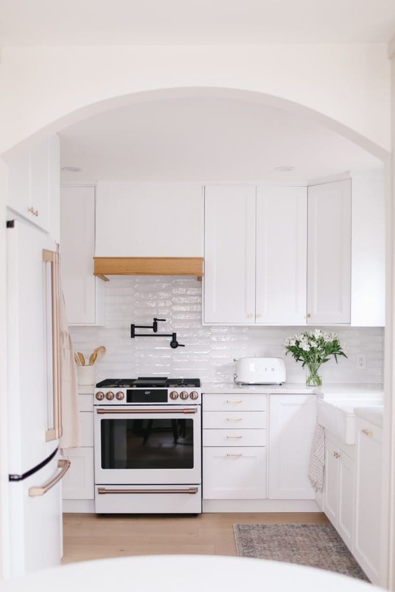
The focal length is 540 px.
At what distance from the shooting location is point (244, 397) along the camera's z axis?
4145mm

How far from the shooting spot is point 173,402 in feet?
13.4

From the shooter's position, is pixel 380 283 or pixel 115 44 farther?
pixel 380 283

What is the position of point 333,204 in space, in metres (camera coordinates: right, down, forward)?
(1.05, -0.70, 4.18)

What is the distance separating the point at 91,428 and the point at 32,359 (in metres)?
1.84

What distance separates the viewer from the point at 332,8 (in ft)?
6.46

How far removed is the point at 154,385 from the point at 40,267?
185cm

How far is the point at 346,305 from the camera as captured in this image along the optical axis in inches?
160

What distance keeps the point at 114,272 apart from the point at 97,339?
716 mm

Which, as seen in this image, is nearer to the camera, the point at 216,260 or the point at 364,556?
the point at 364,556

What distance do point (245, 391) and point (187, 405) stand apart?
0.46 m

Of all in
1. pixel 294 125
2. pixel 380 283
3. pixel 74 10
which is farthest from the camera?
pixel 380 283

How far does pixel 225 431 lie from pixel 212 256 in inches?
53.7

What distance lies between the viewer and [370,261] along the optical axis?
4035 millimetres

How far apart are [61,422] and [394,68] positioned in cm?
216

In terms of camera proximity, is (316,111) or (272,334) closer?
(316,111)

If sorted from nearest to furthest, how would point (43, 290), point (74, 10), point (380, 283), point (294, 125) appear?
point (74, 10) → point (43, 290) → point (294, 125) → point (380, 283)

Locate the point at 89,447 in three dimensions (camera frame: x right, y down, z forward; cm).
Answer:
(-81, 114, 409)

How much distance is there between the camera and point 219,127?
314cm

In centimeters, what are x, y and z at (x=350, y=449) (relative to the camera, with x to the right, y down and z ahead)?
(90, 90, 318)

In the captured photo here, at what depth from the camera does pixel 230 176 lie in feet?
13.9

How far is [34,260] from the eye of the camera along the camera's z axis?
8.04ft

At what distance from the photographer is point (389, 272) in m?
2.19
